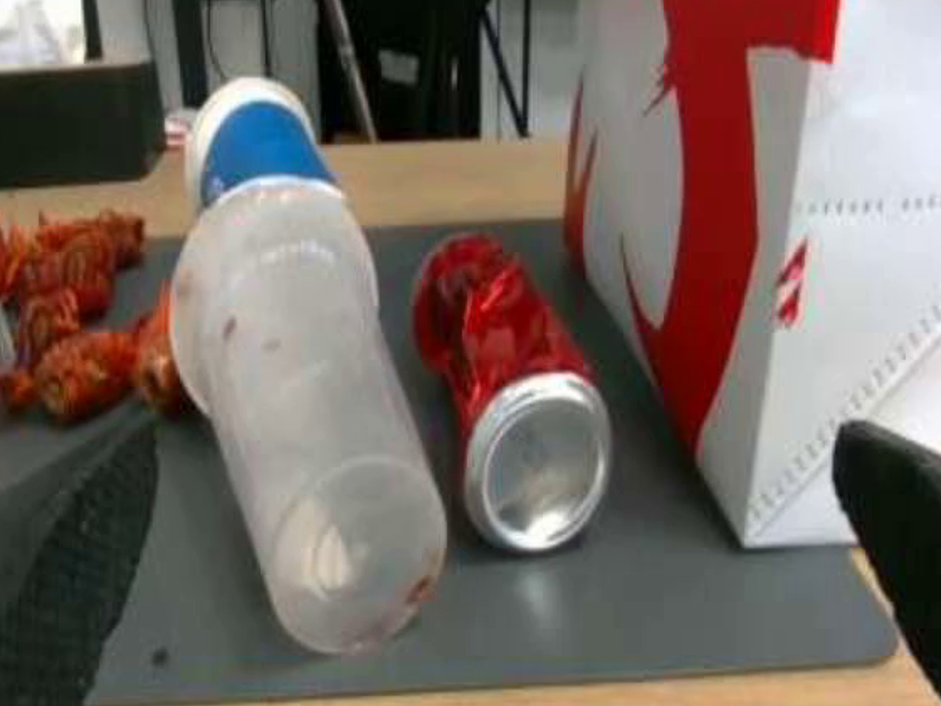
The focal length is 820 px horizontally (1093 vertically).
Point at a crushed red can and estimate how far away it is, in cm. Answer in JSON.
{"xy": [531, 410], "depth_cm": 27.5}
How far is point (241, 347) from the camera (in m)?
0.290
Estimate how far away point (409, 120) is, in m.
2.745
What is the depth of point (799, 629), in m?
0.258
